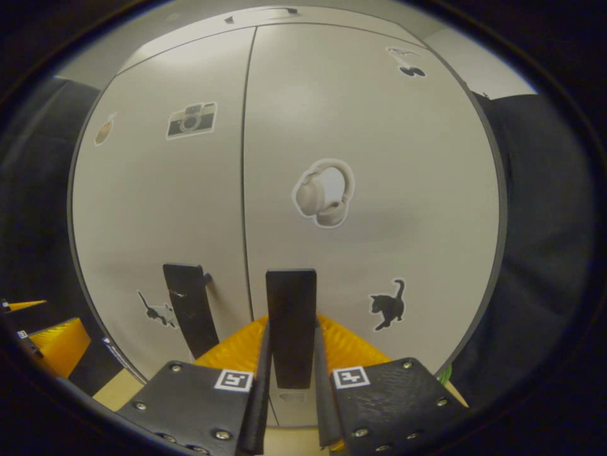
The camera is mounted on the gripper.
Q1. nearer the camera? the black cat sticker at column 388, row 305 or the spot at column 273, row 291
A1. the spot at column 273, row 291

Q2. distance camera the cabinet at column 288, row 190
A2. 13.4 cm

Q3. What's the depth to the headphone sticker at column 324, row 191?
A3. 13.4 cm

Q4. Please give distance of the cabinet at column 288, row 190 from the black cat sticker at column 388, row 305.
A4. 12.8 cm

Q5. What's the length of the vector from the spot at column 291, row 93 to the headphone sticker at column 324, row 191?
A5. 9.6 cm

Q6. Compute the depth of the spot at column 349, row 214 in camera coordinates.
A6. 13.6 cm

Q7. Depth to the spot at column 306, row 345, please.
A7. 11.9 cm

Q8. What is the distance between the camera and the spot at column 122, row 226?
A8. 13.1 cm

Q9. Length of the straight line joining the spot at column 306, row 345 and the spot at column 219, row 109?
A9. 21.3 cm

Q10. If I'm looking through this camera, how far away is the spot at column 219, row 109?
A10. 12.6 cm

